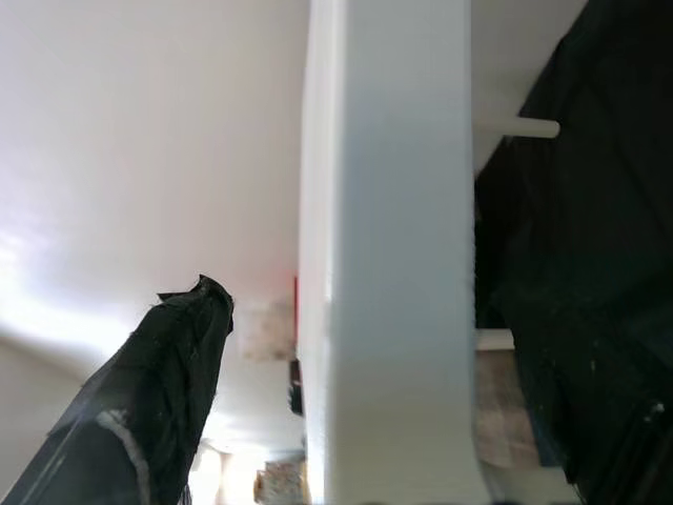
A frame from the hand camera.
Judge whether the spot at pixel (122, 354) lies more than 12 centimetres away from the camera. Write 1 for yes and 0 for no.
0
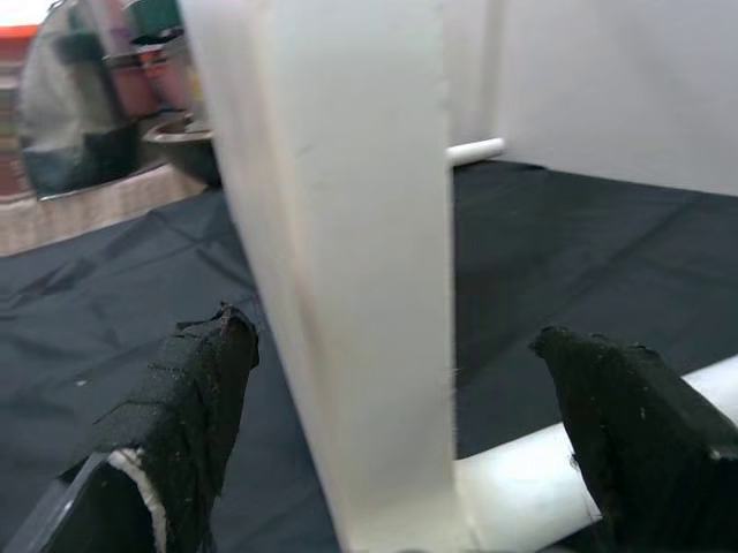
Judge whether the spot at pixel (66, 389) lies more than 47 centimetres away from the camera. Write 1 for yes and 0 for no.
0
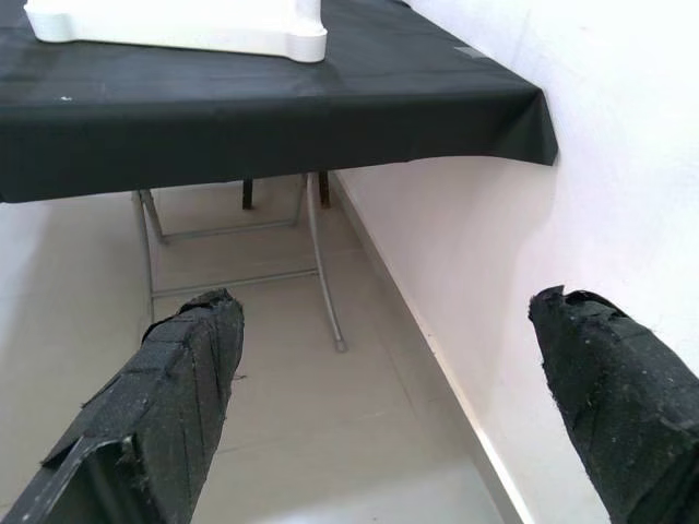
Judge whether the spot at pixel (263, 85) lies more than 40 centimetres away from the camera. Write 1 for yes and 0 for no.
1
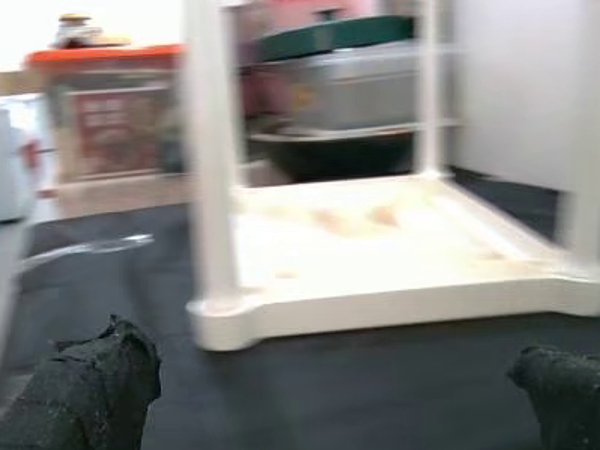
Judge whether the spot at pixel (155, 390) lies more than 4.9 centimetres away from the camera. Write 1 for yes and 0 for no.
1
